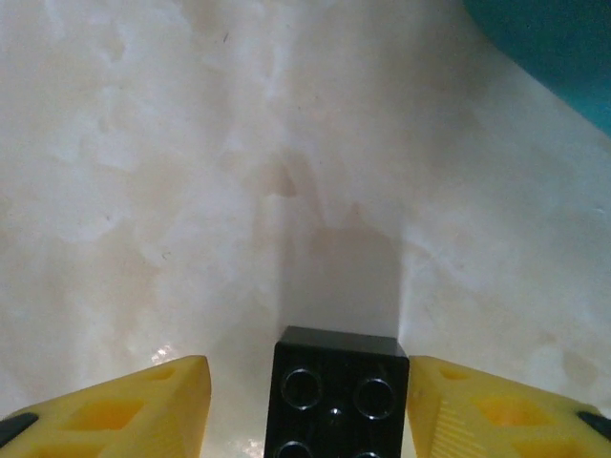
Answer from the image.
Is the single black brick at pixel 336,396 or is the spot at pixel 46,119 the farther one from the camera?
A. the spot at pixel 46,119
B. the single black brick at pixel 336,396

A

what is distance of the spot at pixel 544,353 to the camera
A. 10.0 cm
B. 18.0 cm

A

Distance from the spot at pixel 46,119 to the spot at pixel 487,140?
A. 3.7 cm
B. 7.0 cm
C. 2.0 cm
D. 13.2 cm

D

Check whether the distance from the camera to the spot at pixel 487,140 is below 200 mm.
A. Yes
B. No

A

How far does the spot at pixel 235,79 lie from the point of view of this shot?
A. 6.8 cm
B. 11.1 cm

B

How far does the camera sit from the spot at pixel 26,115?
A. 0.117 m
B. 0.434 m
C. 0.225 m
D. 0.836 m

A

